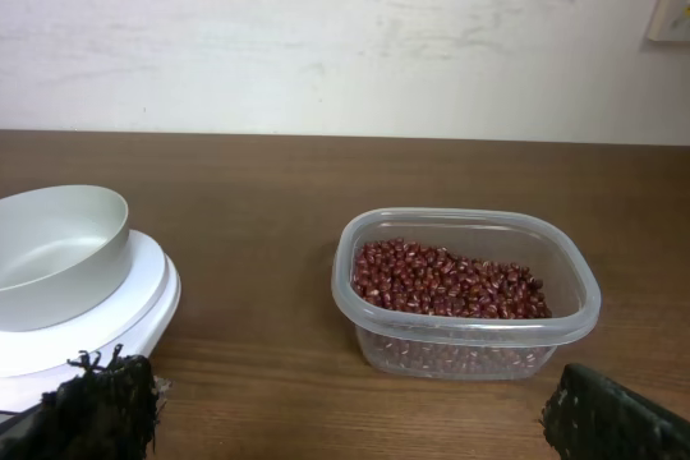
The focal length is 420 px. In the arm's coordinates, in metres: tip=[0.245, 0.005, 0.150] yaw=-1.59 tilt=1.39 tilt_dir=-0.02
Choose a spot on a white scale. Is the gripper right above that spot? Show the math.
White scale: pixel (12, 366)
Spot straight below the gripper: below the picture
Gap right in the picture: about -0.212 m
Gap up in the picture: about 0.098 m
Picture right, in the arm's axes = (cos(yaw), sin(yaw)) = (cos(-1.59), sin(-1.59)) = (-0.019, -1.000)
Picture up, in the arm's axes = (-sin(yaw), cos(yaw)) = (1.000, -0.019)
Move = gap right * picture right + gap up * picture up = -0.212 * (-0.019, -1.000) + 0.098 * (1.000, -0.019) = (0.102, 0.210) m
Target = tip + move = (0.245, 0.005) + (0.102, 0.210) = (0.347, 0.215) m
Length of the move = sqrt(0.102^2 + 0.210^2) = 0.233 m
Lined up (within 0.02 m)? 0.233 >= 0.02, so no
